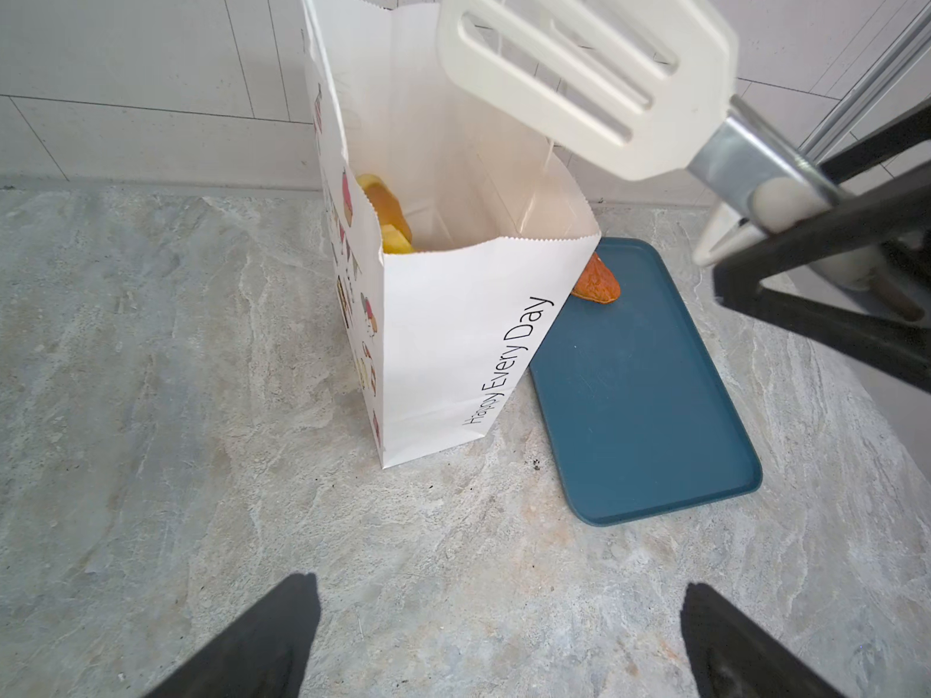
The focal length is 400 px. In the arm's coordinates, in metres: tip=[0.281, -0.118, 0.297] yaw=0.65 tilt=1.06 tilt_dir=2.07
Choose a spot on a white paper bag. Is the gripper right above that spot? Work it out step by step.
White paper bag: pixel (452, 310)
Where the gripper would land: (408, 627)
Error right in the image ≈ -0.009 m, after correcting for the viewing angle (in raw pixels, the point is right of the landing spot)
Error up in the image ≈ 0.129 m
Image right, in the arm's axes = (cos(yaw), sin(yaw)) = (cos(0.65), sin(0.65)) = (0.796, 0.605)
Image up, in the arm's axes = (-sin(yaw), cos(yaw)) = (-0.605, 0.796)
Move = error right × image right + error up × image up = -0.009 × (0.796, 0.605) + 0.129 × (-0.605, 0.796) = (-0.085, 0.097) m
New position = tip + move = (0.281, -0.118) + (-0.085, 0.097) = (0.196, -0.021) m
Length of the move = √((-0.085)² + 0.097²) = 0.129 m
Lined up (within 0.02 m)? 0.129 ≥ 0.02, so no
